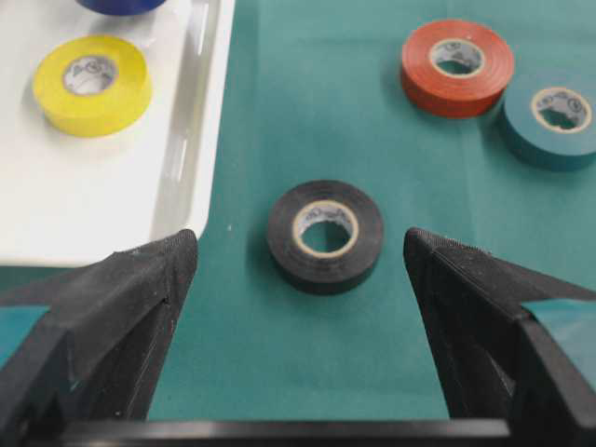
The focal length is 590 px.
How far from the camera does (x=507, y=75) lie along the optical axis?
0.390m

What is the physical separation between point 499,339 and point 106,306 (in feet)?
0.227

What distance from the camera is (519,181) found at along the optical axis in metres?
0.371

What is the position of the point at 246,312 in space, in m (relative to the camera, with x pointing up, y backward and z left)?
(-0.052, -0.331, 0.024)

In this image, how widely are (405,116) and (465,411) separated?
11.74 inches

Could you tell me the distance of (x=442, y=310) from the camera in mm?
140

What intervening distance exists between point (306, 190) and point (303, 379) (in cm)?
10.8

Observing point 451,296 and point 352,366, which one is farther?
point 352,366

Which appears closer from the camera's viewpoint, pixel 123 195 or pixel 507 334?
pixel 507 334

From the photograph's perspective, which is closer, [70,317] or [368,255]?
[70,317]

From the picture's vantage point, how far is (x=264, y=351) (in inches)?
12.61

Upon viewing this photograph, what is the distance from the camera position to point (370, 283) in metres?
0.339

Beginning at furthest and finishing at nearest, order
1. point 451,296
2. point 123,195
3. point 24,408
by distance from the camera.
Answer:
point 123,195
point 451,296
point 24,408

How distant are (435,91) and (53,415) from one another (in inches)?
13.49

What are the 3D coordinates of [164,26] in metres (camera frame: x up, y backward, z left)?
(0.144, -0.443, 0.094)

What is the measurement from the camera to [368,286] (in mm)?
338

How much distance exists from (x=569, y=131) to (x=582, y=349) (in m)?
0.315

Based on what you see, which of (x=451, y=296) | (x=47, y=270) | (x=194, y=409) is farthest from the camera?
(x=47, y=270)

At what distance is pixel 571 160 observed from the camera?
1.187 ft

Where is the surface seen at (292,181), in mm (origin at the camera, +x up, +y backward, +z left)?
(24, -374, -2)

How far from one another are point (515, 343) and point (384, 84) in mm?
336

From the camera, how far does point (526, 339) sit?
3.66 inches

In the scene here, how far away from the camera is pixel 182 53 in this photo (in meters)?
0.429
